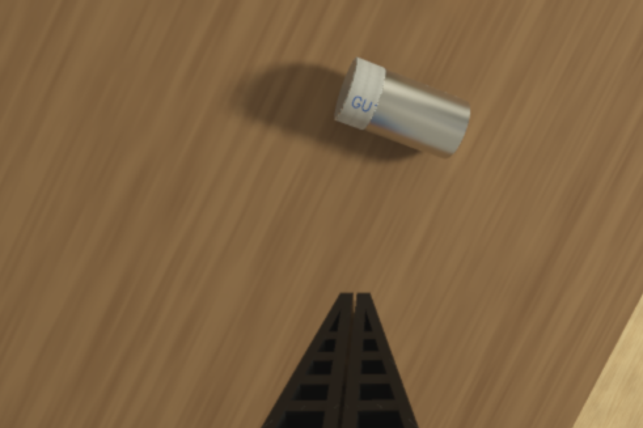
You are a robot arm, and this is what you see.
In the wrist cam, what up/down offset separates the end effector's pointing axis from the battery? 23 millimeters up
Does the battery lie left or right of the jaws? right
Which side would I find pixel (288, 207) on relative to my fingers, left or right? left
